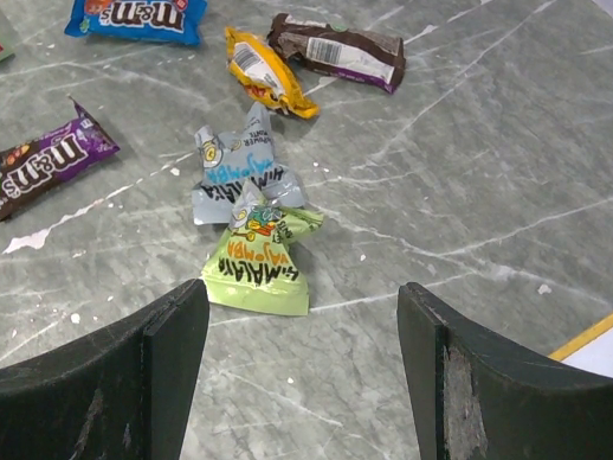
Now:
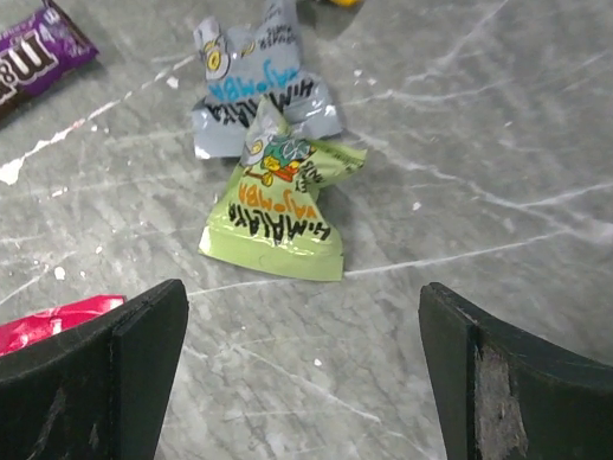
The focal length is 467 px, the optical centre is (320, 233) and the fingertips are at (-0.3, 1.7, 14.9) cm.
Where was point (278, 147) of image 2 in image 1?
[259, 213]
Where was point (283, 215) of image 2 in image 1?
[262, 263]
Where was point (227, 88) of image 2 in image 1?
[220, 173]
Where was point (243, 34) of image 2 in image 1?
[230, 137]
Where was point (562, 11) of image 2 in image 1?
[457, 123]
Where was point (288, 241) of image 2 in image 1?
[266, 283]
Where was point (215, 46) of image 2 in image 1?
[212, 144]
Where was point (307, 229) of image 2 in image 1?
[281, 272]
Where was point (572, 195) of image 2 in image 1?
[475, 246]
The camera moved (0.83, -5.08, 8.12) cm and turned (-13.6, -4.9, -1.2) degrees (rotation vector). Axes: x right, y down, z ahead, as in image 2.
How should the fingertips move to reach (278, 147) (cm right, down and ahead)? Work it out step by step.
Match in image 1: (259, 213)
Lens distortion: small
With the camera's turn undone = (259, 213) rotated by (13.6, 4.9, 1.2) degrees = (299, 98)
Shift in y = 98 − 147 = -49 px
Pixels from centre = 98 − 233 = -135 px
Depth = (focal length × move down − pixels from centre × move ahead) / shift = (467 × (-5.08) − (-135) × 8.12) / (-49) = (-2372.36 − (-1096.2)) / (-49) = -1276.16 / (-49) = 26.0 cm
Right of the camera = (x − centre x) × depth / focal length = (278 − 320) × 26.0 / 467 = -2.3 cm
Down from the camera = (y − centre y) × depth / focal length = (147 − 233) × 26.0 / 467 = -4.8 cm
Offset = (right, down, depth) − fingertips = (-2.3, -4.8, 26.0) − (-0.3, 1.7, 14.9) = (-2.0, -6.5, 11.1) cm
Between the fingers? no
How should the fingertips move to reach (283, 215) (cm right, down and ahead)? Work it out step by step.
Match in image 1: (262, 263)
Lens distortion: small
With the camera's turn undone = (262, 263) rotated by (13.6, 4.9, 1.2) degrees = (302, 151)
Shift in y = 151 − 215 = -64 px
Pixels from centre = 151 − 233 = -82 px
Depth = (focal length × move down − pixels from centre × move ahead) / shift = (467 × (-5.08) − (-82) × 8.12) / (-64) = (-2372.36 − (-665.84)) / (-64) = -1706.52 / (-64) = 26.7 cm
Right of the camera = (x − centre x) × depth / focal length = (283 − 320) × 26.7 / 467 = -2.1 cm
Down from the camera = (y − centre y) × depth / focal length = (215 − 233) × 26.7 / 467 = -1.0 cm
Offset = (right, down, depth) − fingertips = (-2.1, -1.0, 26.7) − (-0.3, 1.7, 14.9) = (-1.8, -2.7, 11.8) cm
Between the fingers? no
